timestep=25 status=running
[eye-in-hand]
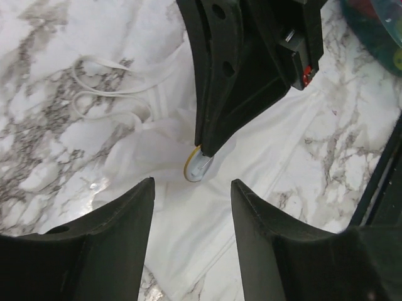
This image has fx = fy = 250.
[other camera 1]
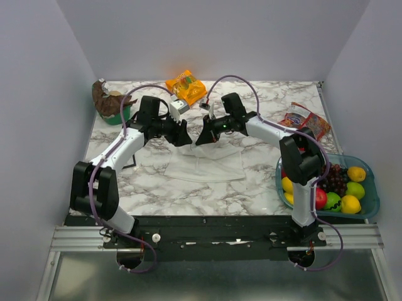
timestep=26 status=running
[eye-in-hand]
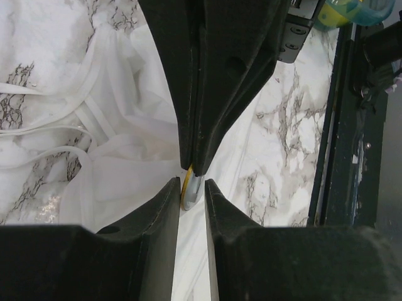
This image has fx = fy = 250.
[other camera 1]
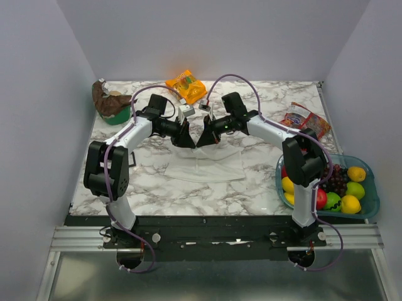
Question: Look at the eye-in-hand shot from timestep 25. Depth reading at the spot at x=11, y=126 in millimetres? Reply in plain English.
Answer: Looks like 251 mm.

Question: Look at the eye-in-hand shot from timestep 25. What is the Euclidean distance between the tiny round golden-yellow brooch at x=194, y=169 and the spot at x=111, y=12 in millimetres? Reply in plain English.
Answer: Around 230 mm.

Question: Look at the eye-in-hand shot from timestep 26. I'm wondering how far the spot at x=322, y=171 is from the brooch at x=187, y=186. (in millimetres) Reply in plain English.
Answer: Straight line: 310 mm.

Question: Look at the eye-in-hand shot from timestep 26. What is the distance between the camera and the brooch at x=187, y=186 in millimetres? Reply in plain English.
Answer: I'd say 143 mm.

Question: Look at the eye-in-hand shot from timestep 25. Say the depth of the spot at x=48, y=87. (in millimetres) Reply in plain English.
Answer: Roughly 265 mm from the viewpoint.

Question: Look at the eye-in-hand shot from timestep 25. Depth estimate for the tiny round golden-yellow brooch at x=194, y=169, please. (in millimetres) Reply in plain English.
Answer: Depth: 196 mm.

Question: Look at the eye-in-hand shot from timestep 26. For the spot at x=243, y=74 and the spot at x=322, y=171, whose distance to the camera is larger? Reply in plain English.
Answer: Farther: the spot at x=322, y=171

